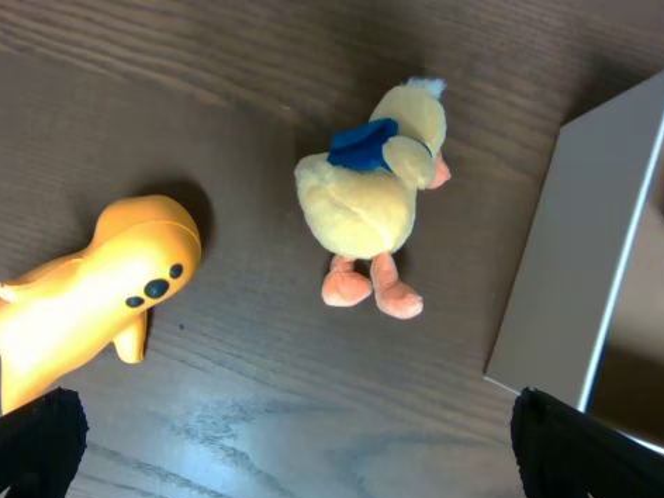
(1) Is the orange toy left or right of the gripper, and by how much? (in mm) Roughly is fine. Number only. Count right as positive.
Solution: -119
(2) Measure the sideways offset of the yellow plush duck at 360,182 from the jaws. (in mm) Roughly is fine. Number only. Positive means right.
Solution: 38
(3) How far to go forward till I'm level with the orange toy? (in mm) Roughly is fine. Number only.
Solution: 136
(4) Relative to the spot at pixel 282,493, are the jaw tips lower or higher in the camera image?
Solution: higher
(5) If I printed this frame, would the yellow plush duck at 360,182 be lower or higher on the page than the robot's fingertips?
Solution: higher
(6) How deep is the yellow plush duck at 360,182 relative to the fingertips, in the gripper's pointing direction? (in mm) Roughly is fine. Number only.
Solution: 177
